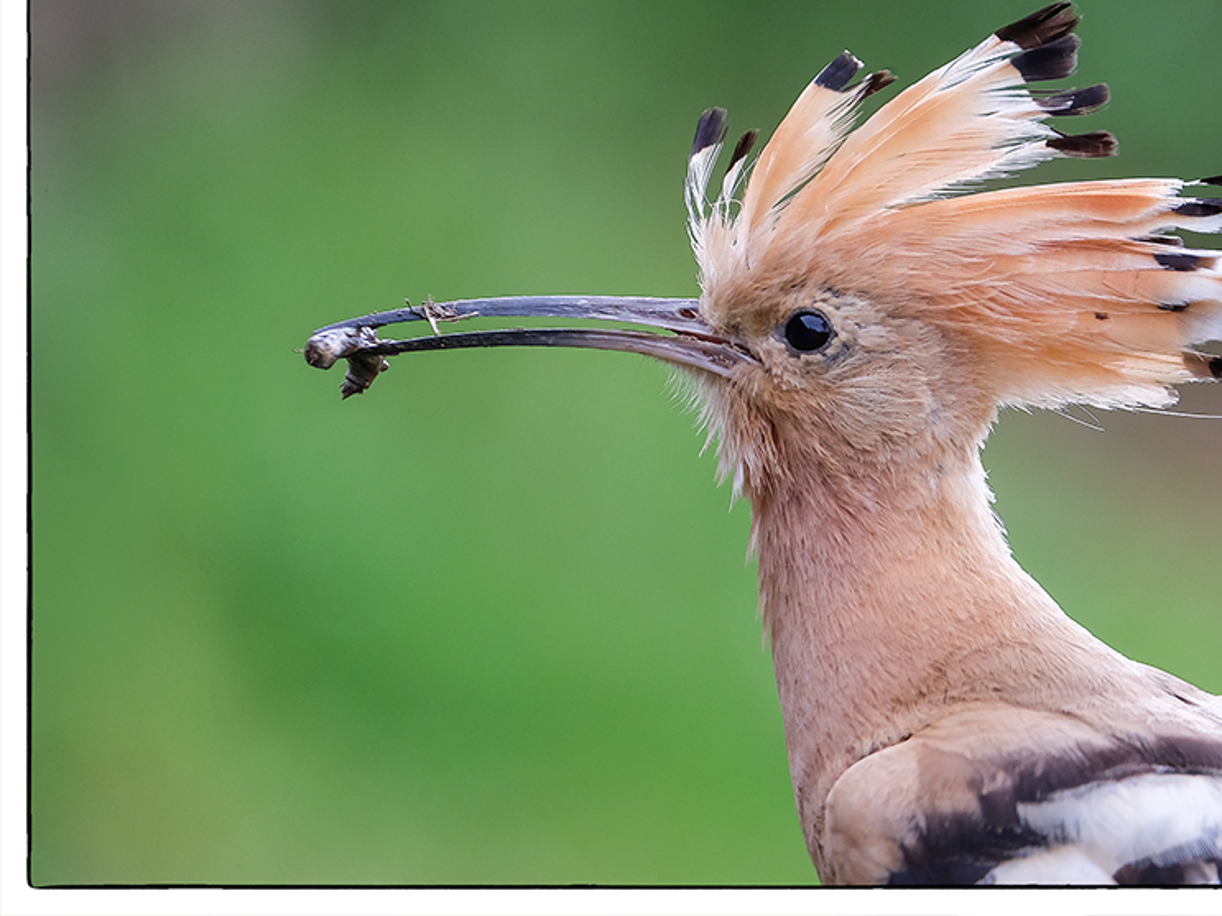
<question>depth of the hoopoe bird
Use centimetres.</question>
<answer>26.2 cm</answer>
